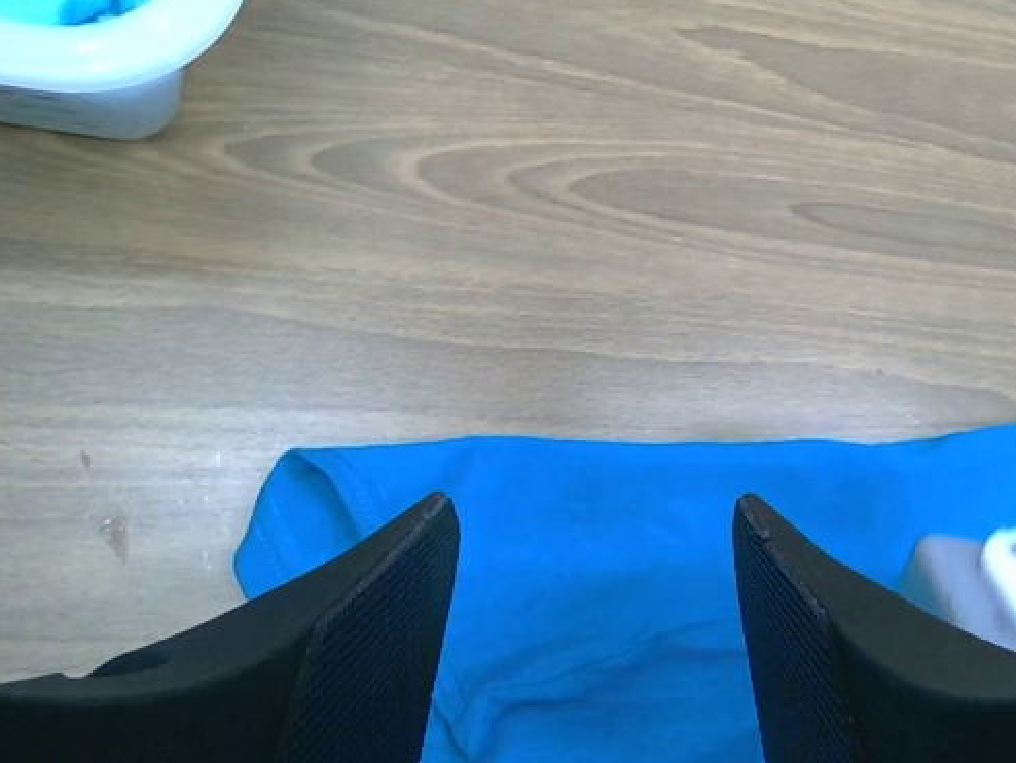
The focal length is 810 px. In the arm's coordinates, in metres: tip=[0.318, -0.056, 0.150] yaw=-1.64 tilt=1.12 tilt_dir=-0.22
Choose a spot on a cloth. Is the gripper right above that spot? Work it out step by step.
Cloth: at (593, 761)
Going straight down, the gripper lands at: (488, 549)
Gap right in the image ≈ 0.037 m
Gap up in the image ≈ -0.070 m
Image right, in the arm's axes = (cos(yaw), sin(yaw)) = (cos(-1.64), sin(-1.64)) = (-0.069, -0.998)
Image up, in the arm's axes = (-sin(yaw), cos(yaw)) = (0.998, -0.069)
Move = gap right × image right + gap up × image up = 0.037 × (-0.069, -0.998) + (-0.070) × (0.998, -0.069) = (-0.072, -0.032) m
Goal = tip + move = (0.318, -0.056) + (-0.072, -0.032) = (0.246, -0.088) m
Distance to move = √((-0.072)² + (-0.032)²) = 0.079 m
Lined up (within 0.02 m)? 0.079 ≥ 0.02, so no
